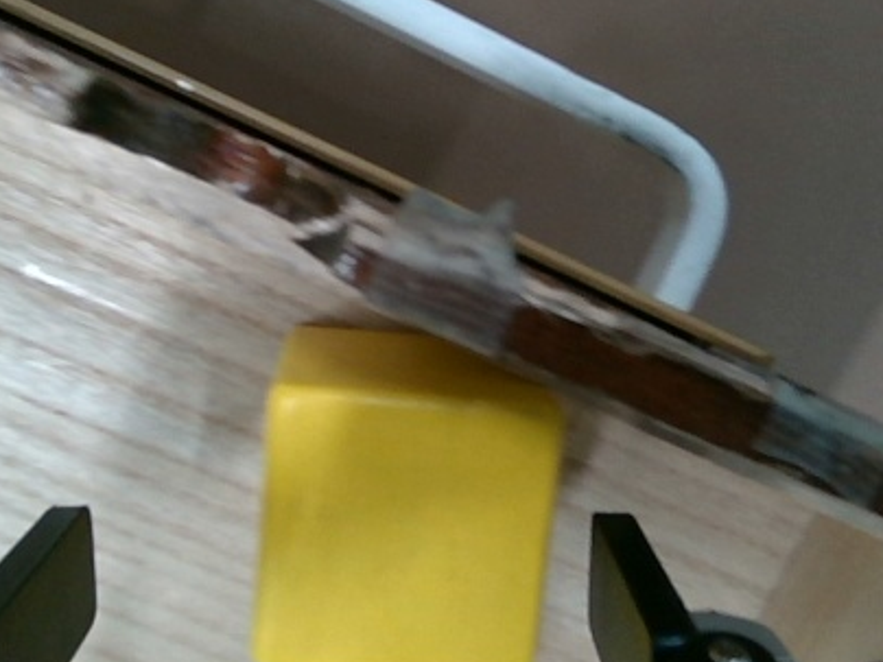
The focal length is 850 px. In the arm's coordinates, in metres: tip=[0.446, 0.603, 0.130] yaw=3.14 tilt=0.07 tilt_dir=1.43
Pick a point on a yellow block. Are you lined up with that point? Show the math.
Yellow block: at (405, 501)
Spot straight below the gripper: (349, 534)
Offset right in the image: about 0.011 m
Offset up in the image: about 0.010 m
Image right, in the arm's axes = (cos(yaw), sin(yaw)) = (cos(3.14), sin(3.14)) = (-1.000, 0.002)
Image up, in the arm's axes = (-sin(yaw), cos(yaw)) = (-0.002, -1.000)
Move = offset right * image right + offset up * image up = 0.011 * (-1.000, 0.002) + 0.010 * (-0.002, -1.000) = (-0.011, -0.010) m
Goal = tip + move = (0.446, 0.603) + (-0.011, -0.010) = (0.435, 0.593) m
Length of the move = sqrt((-0.011)^2 + (-0.010)^2) = 0.015 m
Lined up (within 0.02 m)? 0.015 < 0.02, so yes
